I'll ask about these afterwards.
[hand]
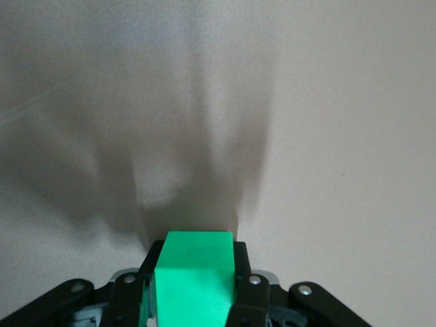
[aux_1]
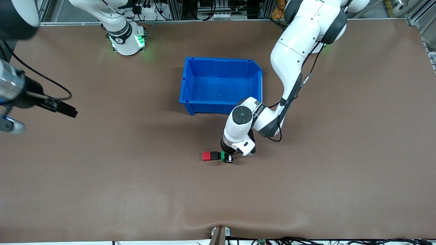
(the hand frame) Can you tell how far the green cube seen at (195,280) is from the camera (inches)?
I'd estimate 4.7 inches.
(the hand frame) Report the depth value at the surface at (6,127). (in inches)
Roughly 5.0 inches.
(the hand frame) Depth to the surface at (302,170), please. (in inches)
I'd say 6.4 inches.
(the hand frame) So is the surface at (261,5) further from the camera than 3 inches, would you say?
yes
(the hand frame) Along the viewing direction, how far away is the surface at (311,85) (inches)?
About 5.8 inches from the camera.
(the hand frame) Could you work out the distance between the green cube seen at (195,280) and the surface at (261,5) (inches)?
Estimated: 5.0 inches.
